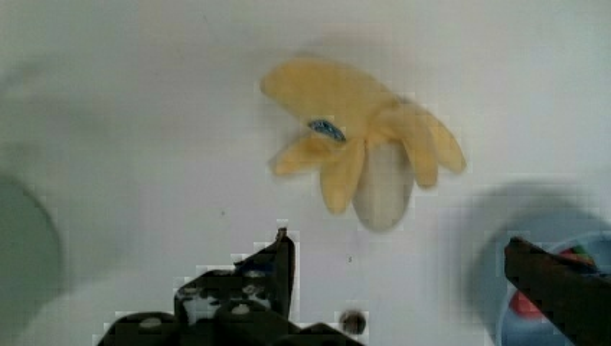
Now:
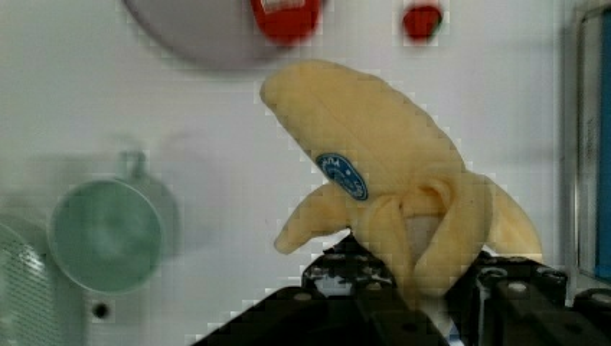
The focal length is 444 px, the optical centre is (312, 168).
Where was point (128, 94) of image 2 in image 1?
out of view
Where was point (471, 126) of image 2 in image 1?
out of view
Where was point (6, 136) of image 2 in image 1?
out of view
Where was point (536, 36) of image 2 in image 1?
out of view
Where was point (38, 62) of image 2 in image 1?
out of view
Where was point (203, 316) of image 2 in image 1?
out of view
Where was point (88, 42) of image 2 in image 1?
out of view
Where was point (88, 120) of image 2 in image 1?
out of view
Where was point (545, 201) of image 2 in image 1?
out of view
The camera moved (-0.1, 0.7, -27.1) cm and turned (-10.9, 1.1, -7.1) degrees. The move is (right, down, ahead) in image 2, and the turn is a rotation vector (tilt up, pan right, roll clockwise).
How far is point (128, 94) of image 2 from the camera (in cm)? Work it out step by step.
Match in image 1: out of view, so can't triangulate
Estimated depth ≈ 51.1 cm
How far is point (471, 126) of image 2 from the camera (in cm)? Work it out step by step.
Match in image 1: out of view, so can't triangulate
Estimated depth ≈ 51.5 cm
